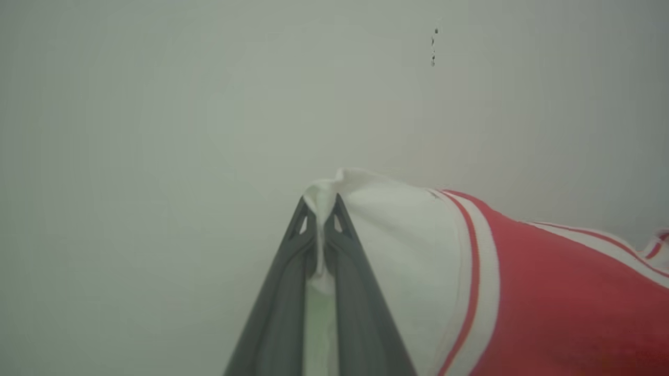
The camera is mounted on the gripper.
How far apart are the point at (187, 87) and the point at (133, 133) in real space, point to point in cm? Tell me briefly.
Close to 10.4 cm.
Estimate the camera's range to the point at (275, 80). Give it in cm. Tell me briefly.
42.3 cm, roughly.
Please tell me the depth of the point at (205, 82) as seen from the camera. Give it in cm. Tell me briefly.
Roughly 39.3 cm.
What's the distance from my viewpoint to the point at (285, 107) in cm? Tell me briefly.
43.7 cm or so.
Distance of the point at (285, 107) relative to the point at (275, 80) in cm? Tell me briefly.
Around 4.5 cm.
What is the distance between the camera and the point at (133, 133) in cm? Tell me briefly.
36.6 cm from the camera.
